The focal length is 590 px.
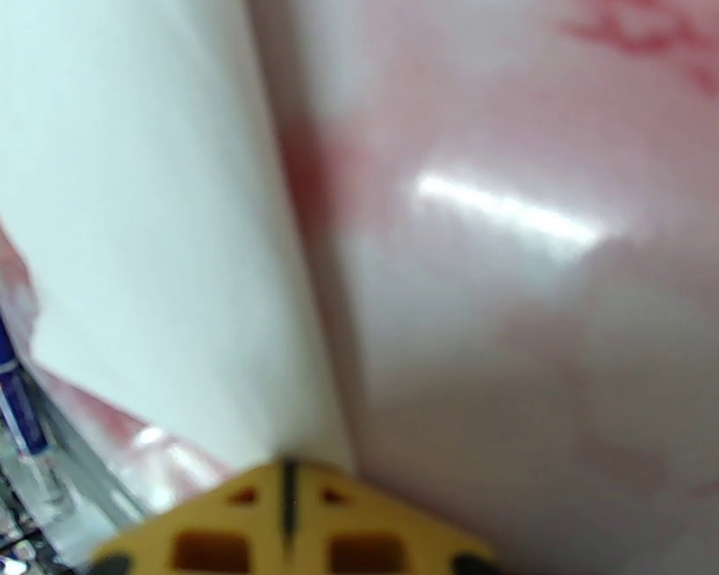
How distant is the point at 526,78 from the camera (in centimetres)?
4.8

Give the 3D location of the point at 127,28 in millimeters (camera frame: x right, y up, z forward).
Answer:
(-32, 36, 72)

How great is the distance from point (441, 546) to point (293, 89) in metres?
0.060

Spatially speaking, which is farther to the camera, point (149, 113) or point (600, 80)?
point (149, 113)

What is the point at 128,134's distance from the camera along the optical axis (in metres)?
0.082

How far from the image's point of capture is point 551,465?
0.065 m

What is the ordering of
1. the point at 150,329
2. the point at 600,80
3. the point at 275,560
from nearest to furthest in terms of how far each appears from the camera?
the point at 600,80 < the point at 275,560 < the point at 150,329

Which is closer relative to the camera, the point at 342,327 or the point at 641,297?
the point at 641,297

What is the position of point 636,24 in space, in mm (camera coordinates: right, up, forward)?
(23, 20, 40)

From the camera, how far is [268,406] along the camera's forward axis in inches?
3.49

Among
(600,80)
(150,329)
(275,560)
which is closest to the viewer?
(600,80)

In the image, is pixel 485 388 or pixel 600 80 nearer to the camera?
pixel 600 80

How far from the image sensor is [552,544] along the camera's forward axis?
0.069 m

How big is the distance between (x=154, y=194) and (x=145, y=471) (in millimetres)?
124

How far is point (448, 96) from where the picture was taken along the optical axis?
0.178 feet

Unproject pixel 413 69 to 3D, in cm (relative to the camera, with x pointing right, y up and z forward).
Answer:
(0.6, 2.1, 5.5)

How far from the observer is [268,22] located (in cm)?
6.4

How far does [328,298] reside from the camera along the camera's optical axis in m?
0.078

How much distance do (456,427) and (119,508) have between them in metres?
0.220

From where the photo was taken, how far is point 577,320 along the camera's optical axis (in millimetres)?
55

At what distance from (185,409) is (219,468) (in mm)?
27
